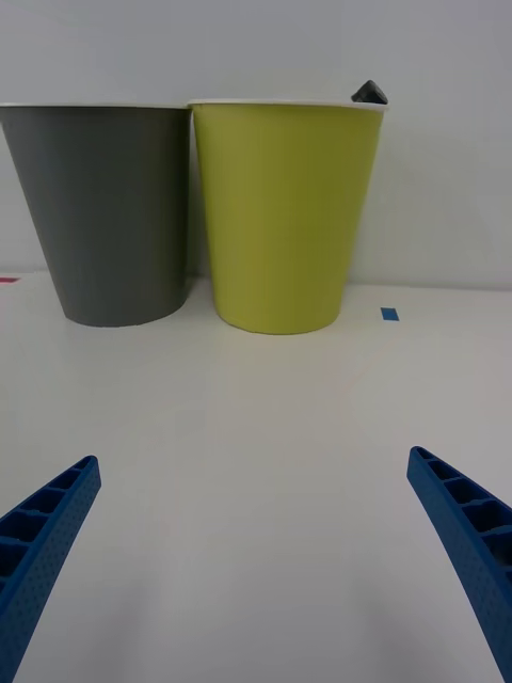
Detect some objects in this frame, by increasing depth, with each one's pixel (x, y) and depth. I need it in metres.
1. yellow-green paper cup: [285, 185]; 0.386 m
2. black plastic object: [105, 187]; 0.406 m
3. black plastic object: [370, 92]; 0.406 m
4. blue tape piece: [387, 314]; 0.528 m

